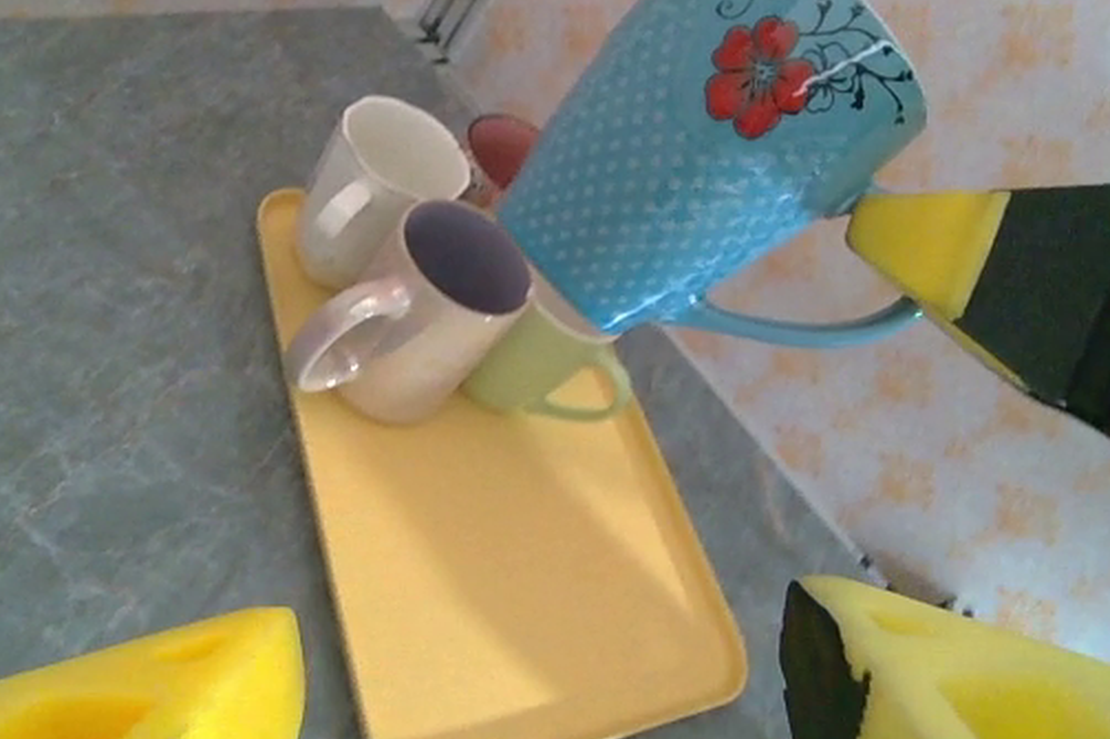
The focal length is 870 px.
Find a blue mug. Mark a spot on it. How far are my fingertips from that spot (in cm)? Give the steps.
Where the fingertips would meet: pixel (538, 623), depth ≈ 9.4 cm
Blue mug: pixel (742, 106), depth ≈ 21.3 cm
Ahead = object depth - fingertip depth = 21.3 - 9.4 = 11.9 cm
Right of the fingertips ≈ 5.2 cm
Down from the fingertips ≈ -8.3 cm
Total distance = sqrt(ahead^2 + right^2 + down^2) = sqrt(11.9^2 + 5.2^2 + (-8.3)^2) = 15.4 cm
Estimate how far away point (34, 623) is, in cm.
36.5
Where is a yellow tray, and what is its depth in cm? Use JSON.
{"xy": [530, 603], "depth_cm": 50.6}
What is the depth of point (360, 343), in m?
0.484
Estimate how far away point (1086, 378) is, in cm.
22.1
